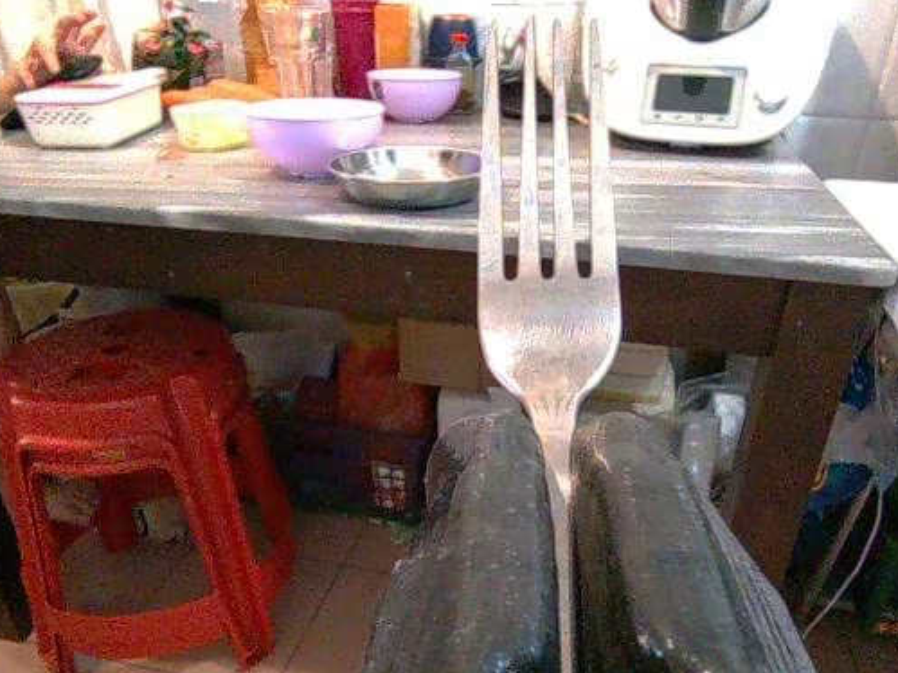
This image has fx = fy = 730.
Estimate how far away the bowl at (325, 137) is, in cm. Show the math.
Real size ≈ 12.0 cm
Edge pixels: (252, 137), (377, 137)
Size in pixels = 377 - 252 = 125 px
Depth = focal length · real size / size in pixels = 730 · 12.0 / 125 = 70.1 cm
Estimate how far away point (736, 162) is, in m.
0.841
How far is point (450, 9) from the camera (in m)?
1.111
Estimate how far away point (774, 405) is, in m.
0.627
